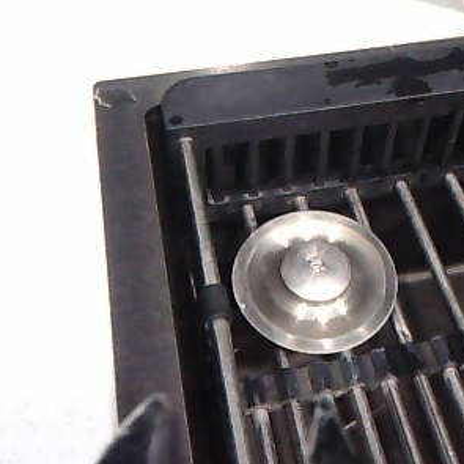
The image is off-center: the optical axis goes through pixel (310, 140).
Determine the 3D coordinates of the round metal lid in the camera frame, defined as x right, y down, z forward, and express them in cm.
(0.2, 7.0, 36.6)

